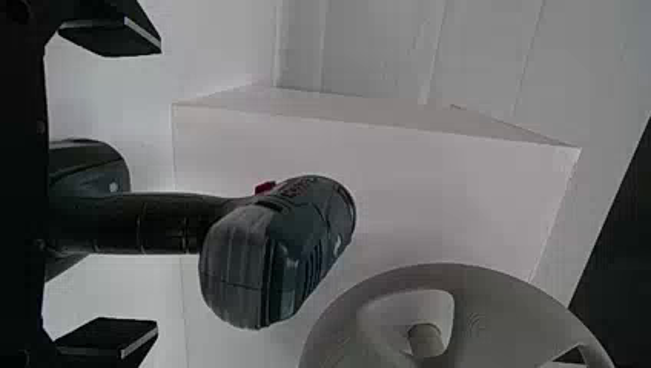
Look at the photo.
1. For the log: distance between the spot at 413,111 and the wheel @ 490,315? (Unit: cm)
Roughly 29.1 cm in a straight line.
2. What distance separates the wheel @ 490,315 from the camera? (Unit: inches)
I'd estimate 10.2 in.
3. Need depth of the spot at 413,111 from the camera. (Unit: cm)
46.4 cm, roughly.
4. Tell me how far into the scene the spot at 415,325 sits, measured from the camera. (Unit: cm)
Roughly 40.1 cm.
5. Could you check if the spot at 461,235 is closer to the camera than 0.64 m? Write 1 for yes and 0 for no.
1
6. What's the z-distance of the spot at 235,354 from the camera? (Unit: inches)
Roughly 16.9 in from the viewpoint.
